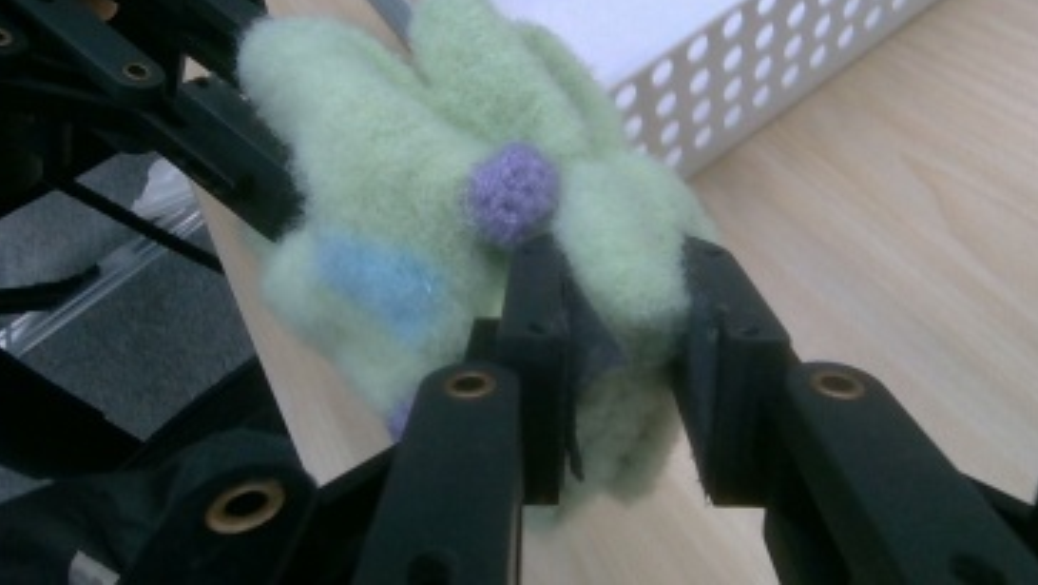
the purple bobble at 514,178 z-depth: 3 in.
